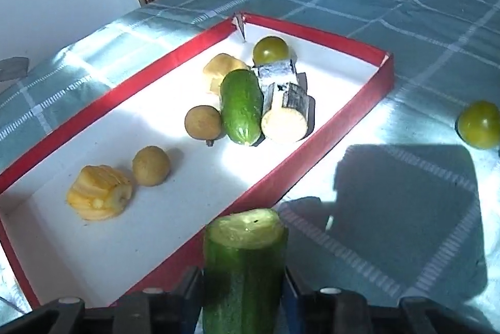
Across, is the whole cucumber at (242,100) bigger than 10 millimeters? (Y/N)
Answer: Y
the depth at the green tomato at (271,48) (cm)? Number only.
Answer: 32.9
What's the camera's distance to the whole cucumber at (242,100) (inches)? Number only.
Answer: 11.0
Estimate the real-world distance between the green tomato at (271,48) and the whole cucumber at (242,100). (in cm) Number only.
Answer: 8.1
